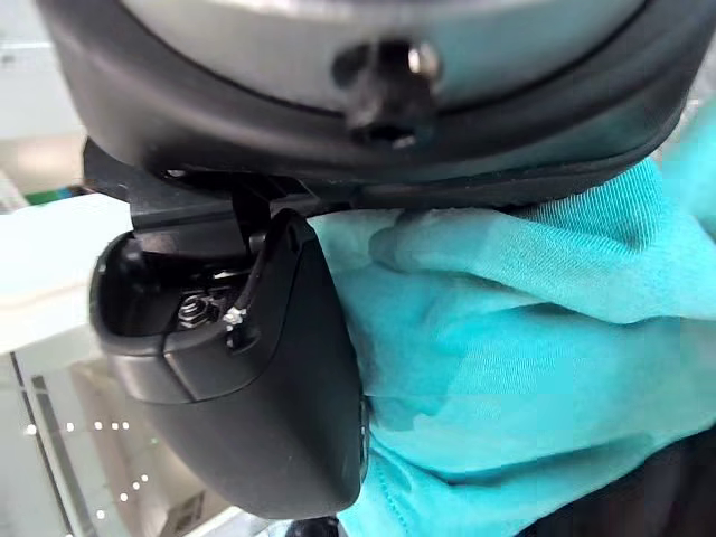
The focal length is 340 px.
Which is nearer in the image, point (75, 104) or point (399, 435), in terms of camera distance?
point (75, 104)

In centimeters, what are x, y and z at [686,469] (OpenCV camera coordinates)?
(10.7, 6.6, 11.0)

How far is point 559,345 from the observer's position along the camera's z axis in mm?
82

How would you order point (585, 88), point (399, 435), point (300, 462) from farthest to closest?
point (399, 435)
point (300, 462)
point (585, 88)

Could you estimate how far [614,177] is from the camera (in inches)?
2.60

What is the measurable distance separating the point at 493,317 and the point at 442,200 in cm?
3.3

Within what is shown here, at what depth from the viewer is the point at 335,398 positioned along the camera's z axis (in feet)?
0.247

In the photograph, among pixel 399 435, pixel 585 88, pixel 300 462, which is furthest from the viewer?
pixel 399 435

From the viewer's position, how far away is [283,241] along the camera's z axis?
63mm

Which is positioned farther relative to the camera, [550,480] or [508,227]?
[550,480]

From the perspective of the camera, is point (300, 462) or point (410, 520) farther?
point (410, 520)

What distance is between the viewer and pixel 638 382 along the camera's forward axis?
0.088 m

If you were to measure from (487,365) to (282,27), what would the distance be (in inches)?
3.14

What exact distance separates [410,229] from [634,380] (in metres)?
0.071

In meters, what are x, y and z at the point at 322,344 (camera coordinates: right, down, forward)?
(-0.009, 0.015, 0.072)

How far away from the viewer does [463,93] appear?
0.150 feet

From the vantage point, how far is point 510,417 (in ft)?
0.296

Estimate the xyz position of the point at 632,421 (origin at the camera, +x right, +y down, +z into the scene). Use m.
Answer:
(0.075, 0.042, 0.094)

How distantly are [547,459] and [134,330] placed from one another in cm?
11.5

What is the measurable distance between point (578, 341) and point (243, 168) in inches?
3.29

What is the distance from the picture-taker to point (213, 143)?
0.049m

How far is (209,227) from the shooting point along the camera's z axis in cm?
5.9

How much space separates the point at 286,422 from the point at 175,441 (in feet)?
0.068
